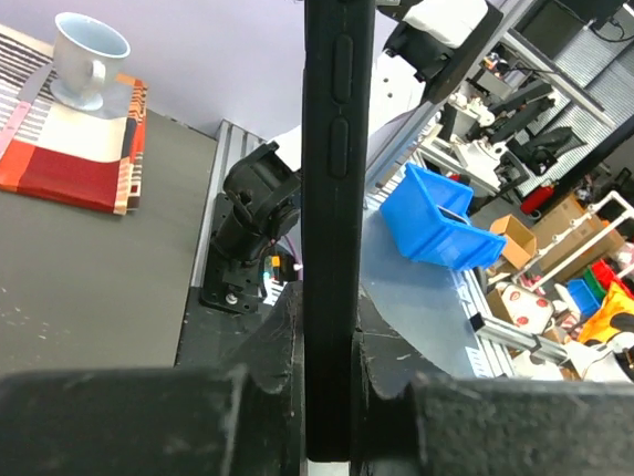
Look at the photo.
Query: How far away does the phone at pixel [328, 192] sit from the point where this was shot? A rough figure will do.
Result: The depth is 85 millimetres.
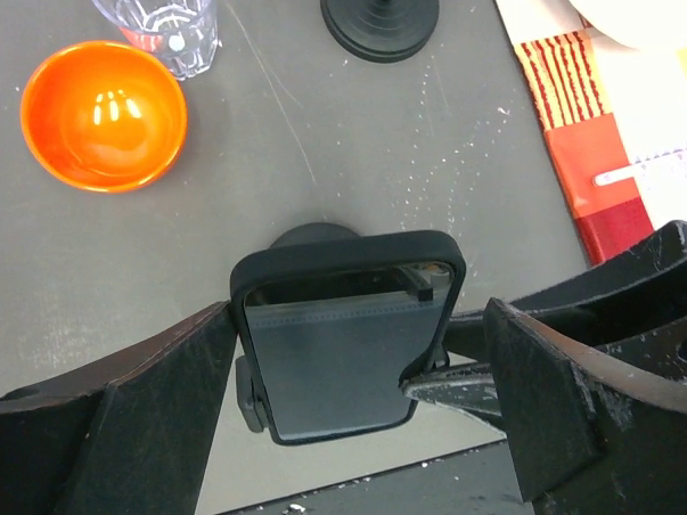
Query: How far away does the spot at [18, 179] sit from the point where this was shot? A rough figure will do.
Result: The depth is 367 millimetres.
